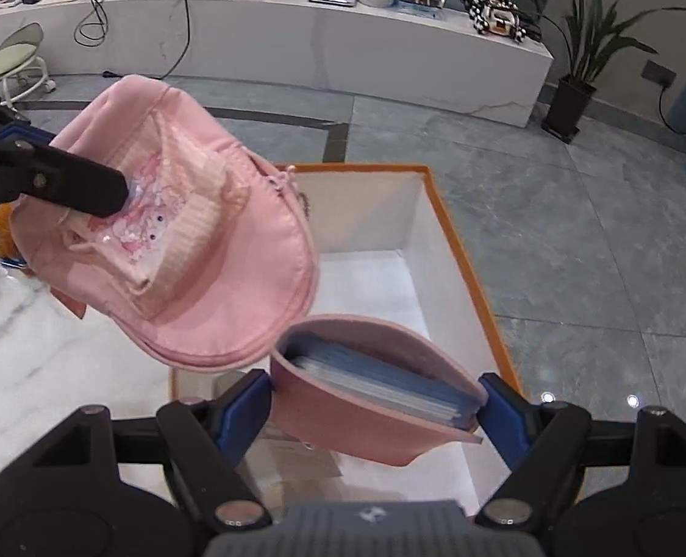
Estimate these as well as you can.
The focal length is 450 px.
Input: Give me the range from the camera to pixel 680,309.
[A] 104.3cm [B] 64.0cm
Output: A
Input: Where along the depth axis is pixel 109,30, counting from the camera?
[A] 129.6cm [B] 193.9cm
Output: A
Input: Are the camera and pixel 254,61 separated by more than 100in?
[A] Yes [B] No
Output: B
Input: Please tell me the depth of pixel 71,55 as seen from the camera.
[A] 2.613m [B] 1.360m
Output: B
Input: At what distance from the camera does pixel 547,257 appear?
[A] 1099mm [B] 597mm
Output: A
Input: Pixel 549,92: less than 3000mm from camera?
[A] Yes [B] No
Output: A
